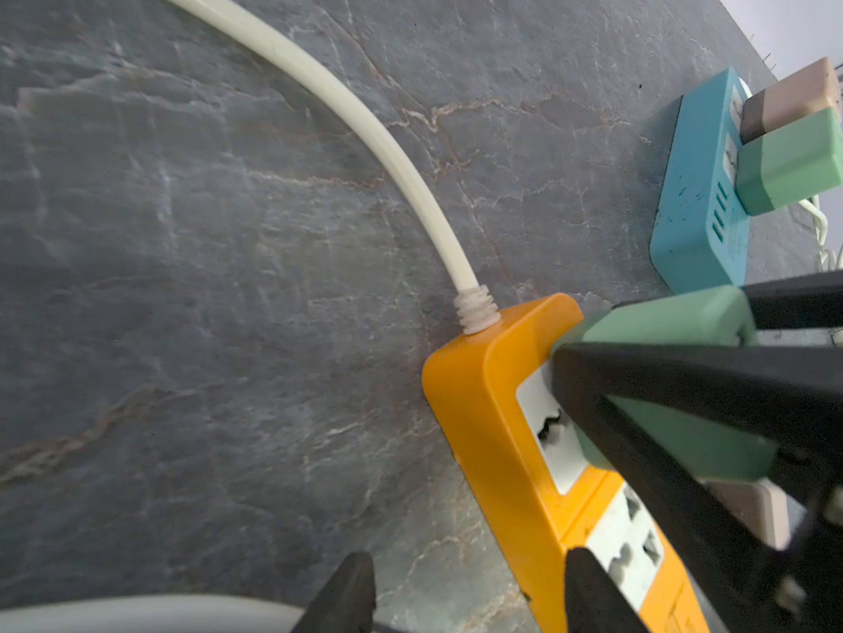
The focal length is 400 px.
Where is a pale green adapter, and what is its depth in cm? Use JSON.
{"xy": [790, 163], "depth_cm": 21.9}
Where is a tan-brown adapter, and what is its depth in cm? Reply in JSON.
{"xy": [790, 101], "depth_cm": 24.2}
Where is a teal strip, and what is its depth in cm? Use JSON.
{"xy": [692, 207], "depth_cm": 22.1}
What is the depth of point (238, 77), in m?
0.11
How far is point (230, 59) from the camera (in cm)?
10.6
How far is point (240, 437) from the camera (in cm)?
9.6
